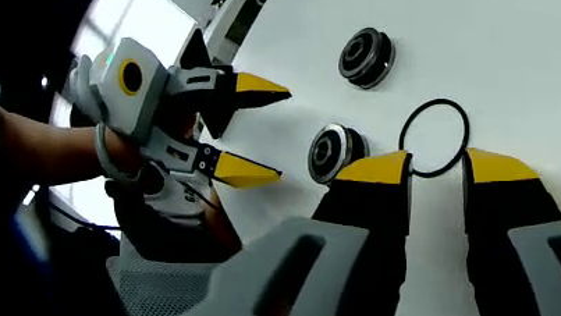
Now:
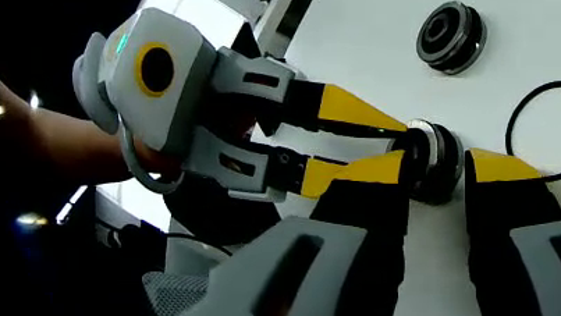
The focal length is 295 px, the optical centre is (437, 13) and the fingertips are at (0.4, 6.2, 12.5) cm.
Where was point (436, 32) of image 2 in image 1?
[353, 53]
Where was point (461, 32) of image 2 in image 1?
[372, 54]
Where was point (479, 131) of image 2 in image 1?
[381, 136]
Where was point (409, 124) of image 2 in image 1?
[327, 127]
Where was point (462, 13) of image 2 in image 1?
[375, 38]
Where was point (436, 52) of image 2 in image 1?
[352, 69]
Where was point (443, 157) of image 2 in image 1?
[350, 154]
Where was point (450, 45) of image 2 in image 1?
[363, 64]
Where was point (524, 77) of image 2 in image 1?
[419, 92]
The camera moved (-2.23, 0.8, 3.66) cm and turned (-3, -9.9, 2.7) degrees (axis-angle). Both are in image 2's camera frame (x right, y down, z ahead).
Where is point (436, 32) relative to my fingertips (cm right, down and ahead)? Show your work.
In image 1: (353, 53)
Lens distortion: too large to triangulate
Depth by eye ≈ 17.8 cm
Right of the camera = (x − centre x) × depth ÷ focal length = (436 − 437) × 17.8 ÷ 295 = -0.1 cm
Down from the camera = (y − centre y) × depth ÷ focal length = (32 − 13) × 17.8 ÷ 295 = 1.1 cm
From the fingertips = (right, down, depth) − fingertips = (-0.1, 1.1, 17.8) − (0.4, 6.2, 12.5) = (-0.5, -5.1, 5.3) cm
Is that point where the fingertips would close? no
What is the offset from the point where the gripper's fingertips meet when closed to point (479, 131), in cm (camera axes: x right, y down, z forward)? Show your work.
In image 1: (381, 136)
Lens distortion: too large to triangulate
Depth by eye ≈ 13.6 cm
Right of the camera ≈ 2.1 cm
Down from the camera ≈ 5.8 cm
From the fingertips = (right, down, depth) − fingertips = (2.1, 5.8, 13.6) − (0.4, 6.2, 12.5) = (1.7, -0.4, 1.1) cm
Is that point where the fingertips would close? maybe
